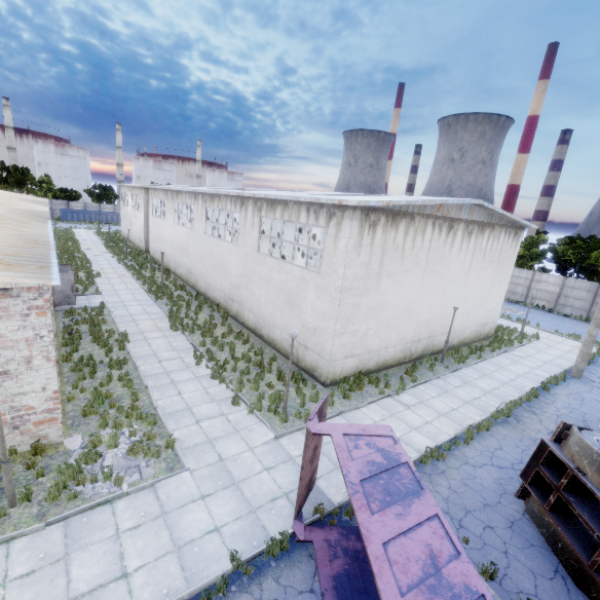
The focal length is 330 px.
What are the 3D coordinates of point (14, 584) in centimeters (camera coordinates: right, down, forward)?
(-561, 559, 625)

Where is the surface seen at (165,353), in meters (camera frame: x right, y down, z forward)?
(-6.66, 2.67, 16.06)

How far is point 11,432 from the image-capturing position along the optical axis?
354 inches

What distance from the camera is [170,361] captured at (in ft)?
50.8

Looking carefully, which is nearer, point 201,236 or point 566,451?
point 566,451

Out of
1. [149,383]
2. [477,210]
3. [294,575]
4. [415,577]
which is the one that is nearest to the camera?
[415,577]

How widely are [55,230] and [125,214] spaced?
10.8 m

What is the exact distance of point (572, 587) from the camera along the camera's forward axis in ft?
25.4

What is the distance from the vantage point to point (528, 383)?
1789 centimetres

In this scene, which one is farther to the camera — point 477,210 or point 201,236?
point 201,236

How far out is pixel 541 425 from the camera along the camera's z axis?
1410cm

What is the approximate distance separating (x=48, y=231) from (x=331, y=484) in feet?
59.5

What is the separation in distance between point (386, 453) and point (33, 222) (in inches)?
894

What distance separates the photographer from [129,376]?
45.2 ft

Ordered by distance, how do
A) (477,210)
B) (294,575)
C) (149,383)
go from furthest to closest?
1. (477,210)
2. (149,383)
3. (294,575)

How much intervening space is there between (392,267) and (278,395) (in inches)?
302

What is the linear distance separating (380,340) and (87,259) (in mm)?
30199

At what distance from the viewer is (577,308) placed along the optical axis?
112 ft

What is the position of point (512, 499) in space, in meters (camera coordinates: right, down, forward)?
(6.33, 5.98, 10.00)

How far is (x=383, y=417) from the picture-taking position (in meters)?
13.2

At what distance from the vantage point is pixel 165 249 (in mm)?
33381

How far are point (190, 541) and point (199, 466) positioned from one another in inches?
89.2

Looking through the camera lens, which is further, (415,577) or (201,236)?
(201,236)
